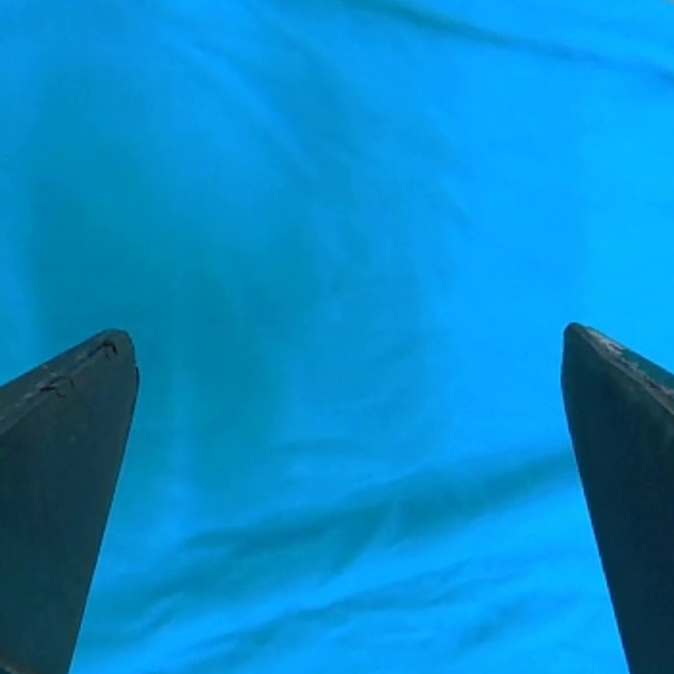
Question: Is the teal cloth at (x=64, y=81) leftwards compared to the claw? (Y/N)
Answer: Y.

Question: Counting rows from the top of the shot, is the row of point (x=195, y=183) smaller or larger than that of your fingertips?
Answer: Smaller.

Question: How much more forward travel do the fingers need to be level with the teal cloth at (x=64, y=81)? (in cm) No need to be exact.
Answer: 7

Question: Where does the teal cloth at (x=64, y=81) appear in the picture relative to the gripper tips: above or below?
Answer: Above.

